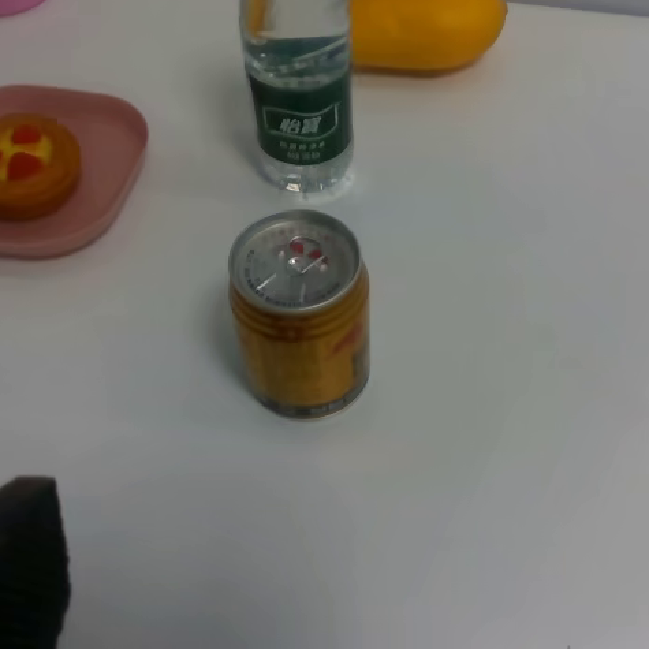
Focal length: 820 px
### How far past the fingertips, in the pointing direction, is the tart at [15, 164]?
37.2 centimetres.

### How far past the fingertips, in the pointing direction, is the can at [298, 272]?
25.0 centimetres.

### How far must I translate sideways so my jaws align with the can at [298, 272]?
Left by 3.1 centimetres.

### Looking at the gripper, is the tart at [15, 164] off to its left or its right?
Left.

